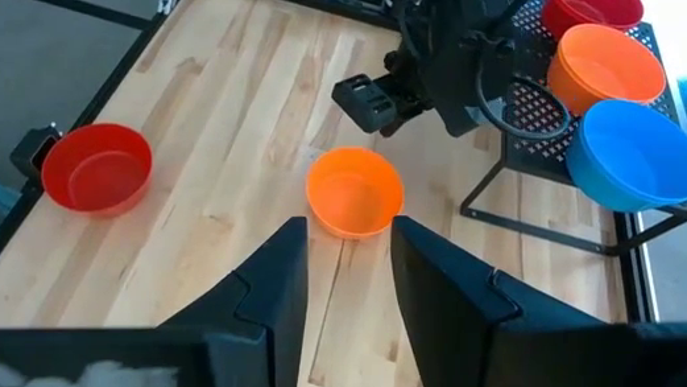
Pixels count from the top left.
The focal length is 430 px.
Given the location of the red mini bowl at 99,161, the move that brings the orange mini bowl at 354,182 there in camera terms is 320 millimetres to the left, 27 millimetres up and 33 millimetres back.
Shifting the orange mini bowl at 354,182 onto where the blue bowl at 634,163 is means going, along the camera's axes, 292 millimetres to the right, 25 millimetres up and 113 millimetres back.
